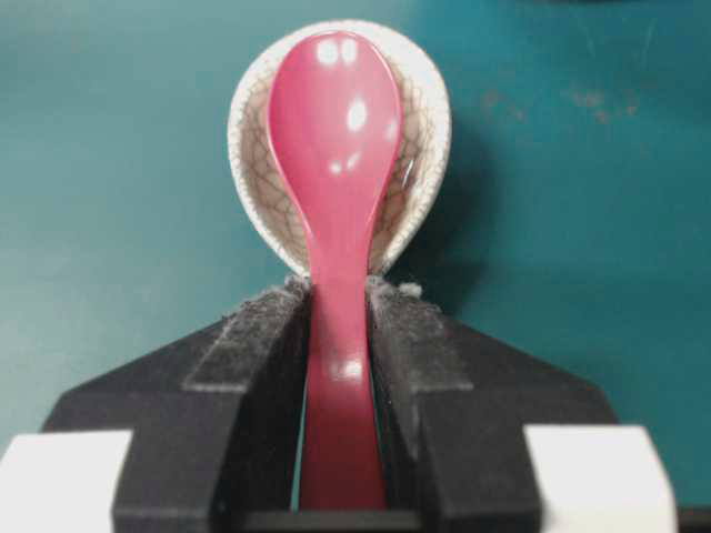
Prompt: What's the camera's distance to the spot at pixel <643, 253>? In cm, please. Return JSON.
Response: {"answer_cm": 20.6}

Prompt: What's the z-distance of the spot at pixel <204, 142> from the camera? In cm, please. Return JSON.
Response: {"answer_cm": 23.7}

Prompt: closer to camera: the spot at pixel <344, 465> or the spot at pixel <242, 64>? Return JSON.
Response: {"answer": "spot at pixel <344, 465>"}

